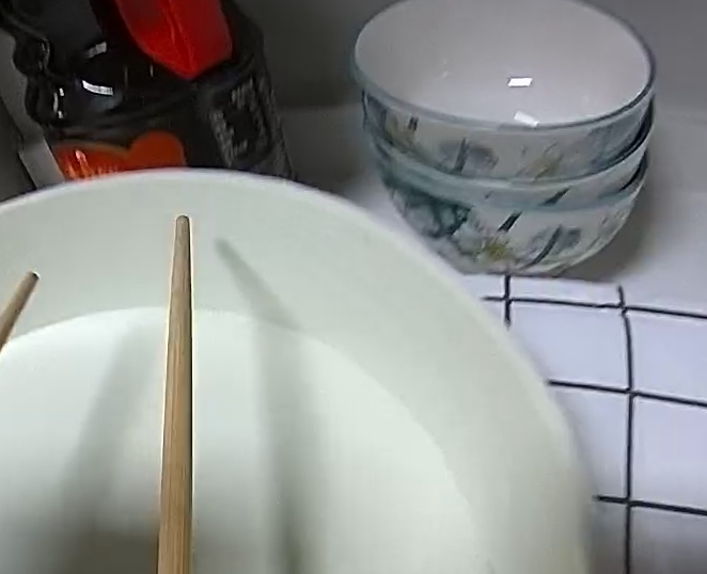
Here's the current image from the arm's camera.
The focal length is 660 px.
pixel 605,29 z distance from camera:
24 centimeters
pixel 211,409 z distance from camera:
21 centimeters
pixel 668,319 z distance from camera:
24 centimeters
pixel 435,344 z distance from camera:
18 centimeters
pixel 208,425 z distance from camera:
21 centimeters
